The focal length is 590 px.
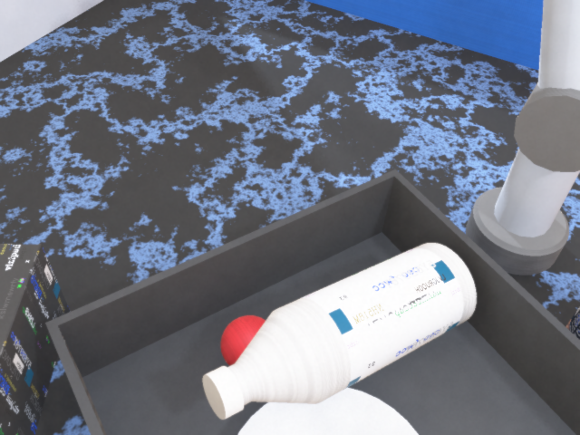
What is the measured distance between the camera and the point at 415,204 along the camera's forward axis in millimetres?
489

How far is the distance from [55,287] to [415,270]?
0.896ft

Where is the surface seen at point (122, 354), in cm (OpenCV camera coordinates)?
(-12.9, 10.6, 45.3)

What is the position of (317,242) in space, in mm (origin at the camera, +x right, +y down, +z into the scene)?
(24, 21, 502)

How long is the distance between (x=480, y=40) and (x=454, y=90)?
10.2cm

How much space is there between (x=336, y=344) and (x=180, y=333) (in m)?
0.151

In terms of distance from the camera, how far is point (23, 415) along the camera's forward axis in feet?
1.297

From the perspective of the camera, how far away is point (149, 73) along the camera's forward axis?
0.723m

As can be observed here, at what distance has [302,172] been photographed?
61.1 cm

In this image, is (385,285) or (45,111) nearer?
(385,285)

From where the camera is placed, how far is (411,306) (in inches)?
16.15

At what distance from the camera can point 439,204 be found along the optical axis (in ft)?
1.922

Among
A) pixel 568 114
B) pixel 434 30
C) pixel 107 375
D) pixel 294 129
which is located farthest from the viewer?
pixel 434 30

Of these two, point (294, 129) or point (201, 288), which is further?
point (294, 129)

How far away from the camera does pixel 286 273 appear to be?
0.507m

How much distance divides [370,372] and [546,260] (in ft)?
0.702

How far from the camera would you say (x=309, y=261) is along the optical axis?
0.515 meters
